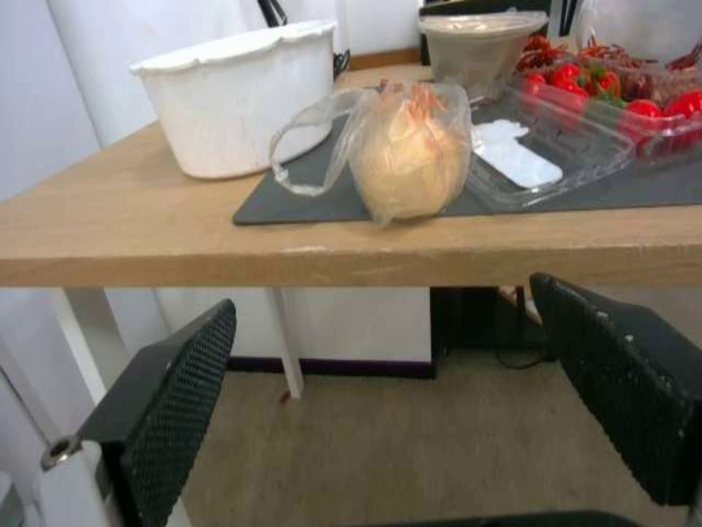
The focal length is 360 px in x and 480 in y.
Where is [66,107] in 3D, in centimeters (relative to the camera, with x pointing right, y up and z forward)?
(-75.3, 31.7, 92.7)

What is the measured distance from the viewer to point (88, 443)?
66mm

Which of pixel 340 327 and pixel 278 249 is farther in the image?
pixel 340 327

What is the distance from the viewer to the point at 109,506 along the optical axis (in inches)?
2.54

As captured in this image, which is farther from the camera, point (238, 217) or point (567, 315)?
point (238, 217)

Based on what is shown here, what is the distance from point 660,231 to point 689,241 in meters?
0.01

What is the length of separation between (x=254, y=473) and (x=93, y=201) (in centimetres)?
71.4

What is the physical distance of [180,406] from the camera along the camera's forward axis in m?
0.09

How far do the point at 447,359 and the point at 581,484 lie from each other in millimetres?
420

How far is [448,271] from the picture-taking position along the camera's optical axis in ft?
0.74

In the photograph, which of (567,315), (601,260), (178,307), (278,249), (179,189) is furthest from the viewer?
(178,307)

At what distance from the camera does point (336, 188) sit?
310 mm

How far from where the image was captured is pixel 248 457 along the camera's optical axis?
970 millimetres

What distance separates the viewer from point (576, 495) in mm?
794

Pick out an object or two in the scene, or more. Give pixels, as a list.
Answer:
- clear bag (409,157)

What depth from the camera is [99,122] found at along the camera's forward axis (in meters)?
1.03

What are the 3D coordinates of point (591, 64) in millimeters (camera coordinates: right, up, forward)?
(262, 164, 377)

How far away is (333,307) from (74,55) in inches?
35.02
